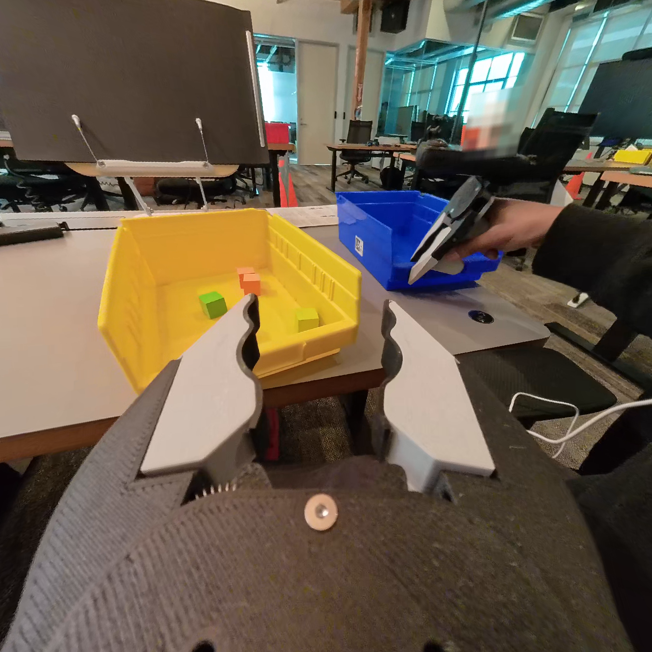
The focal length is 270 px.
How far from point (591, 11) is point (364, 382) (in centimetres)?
880.8

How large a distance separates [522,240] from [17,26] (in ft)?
2.92

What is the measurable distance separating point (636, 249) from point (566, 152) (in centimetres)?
222.8

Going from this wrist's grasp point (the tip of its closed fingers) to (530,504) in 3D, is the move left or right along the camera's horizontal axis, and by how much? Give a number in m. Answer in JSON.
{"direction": "right", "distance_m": 0.041}

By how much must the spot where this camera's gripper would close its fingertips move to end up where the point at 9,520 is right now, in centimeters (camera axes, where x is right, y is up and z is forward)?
(-83.8, -53.0, 57.2)

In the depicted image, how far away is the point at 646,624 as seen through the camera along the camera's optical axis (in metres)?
0.14

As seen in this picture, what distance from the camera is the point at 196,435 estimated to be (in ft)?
0.22

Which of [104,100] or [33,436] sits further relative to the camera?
[104,100]

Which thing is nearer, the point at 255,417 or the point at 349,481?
the point at 255,417

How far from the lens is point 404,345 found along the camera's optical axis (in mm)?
99

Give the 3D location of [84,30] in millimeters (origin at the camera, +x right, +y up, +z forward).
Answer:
(-442, 540, 499)

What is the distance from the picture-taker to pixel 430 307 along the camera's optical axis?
0.42 metres

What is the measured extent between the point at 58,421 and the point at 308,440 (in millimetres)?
793

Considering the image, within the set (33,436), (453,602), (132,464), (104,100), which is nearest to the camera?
(453,602)

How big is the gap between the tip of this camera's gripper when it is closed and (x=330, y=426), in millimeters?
926

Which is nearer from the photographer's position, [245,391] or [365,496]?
[365,496]

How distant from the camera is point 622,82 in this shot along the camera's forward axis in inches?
164.04

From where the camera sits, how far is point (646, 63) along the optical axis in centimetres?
391.9

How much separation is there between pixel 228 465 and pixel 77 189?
2.67 metres

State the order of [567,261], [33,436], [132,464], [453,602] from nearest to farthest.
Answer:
[453,602] → [132,464] → [33,436] → [567,261]

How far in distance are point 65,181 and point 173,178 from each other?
0.66m

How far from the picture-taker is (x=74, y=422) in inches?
9.30

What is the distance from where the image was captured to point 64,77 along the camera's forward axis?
505 millimetres

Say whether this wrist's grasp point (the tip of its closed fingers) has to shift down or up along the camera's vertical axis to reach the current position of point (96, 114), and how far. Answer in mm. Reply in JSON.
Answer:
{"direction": "up", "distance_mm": 394}

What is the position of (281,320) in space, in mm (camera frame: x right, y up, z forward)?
(-61, 8, 374)

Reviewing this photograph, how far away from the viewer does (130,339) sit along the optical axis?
22.4 centimetres

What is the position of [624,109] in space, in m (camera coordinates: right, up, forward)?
(4.546, 3.290, 4.164)
